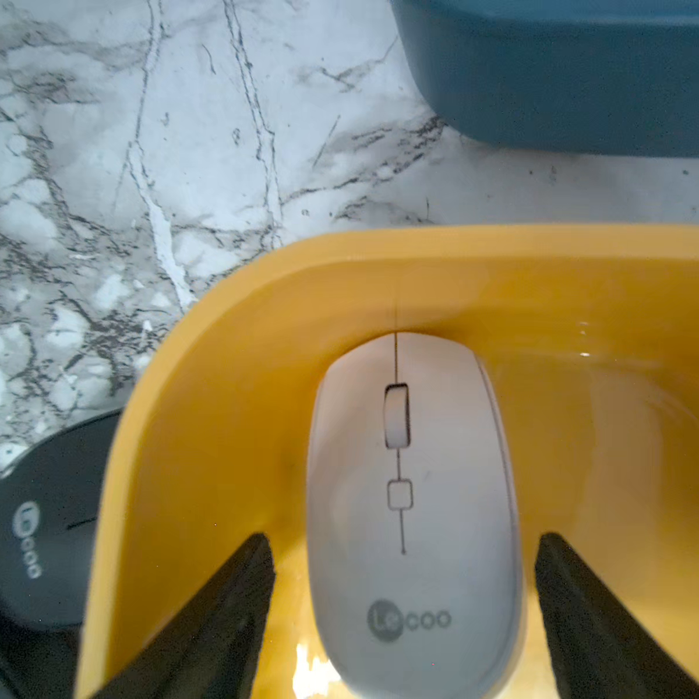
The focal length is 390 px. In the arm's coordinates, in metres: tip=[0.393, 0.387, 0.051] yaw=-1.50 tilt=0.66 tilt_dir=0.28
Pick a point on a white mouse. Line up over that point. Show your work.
White mouse: at (412, 518)
Going straight down, the gripper lands at: (410, 564)
Offset right in the picture ≈ 0.001 m
Offset up in the picture ≈ 0.010 m
Picture right, in the arm's axes = (cos(yaw), sin(yaw)) = (cos(-1.50), sin(-1.50)) = (0.071, -0.997)
Picture up, in the arm's axes = (-sin(yaw), cos(yaw)) = (0.997, 0.071)
Move = offset right × picture right + offset up × picture up = 0.001 × (0.071, -0.997) + 0.010 × (0.997, 0.071) = (0.010, 0.000) m
Target = tip + move = (0.393, 0.387) + (0.010, 0.000) = (0.403, 0.387) m
Distance to move = √(0.010² + 0.000²) = 0.010 m
Lined up before the move (within 0.02 m)? 0.010 < 0.02, so yes
